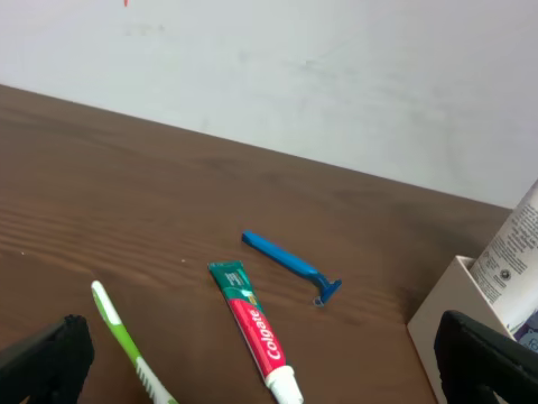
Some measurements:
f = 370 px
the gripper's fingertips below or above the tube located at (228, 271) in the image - Below
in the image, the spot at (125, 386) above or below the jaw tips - Below
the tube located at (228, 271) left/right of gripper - Left
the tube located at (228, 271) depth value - 334 millimeters
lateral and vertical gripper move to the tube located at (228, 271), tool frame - Left: 25 millimeters, down: 131 millimeters
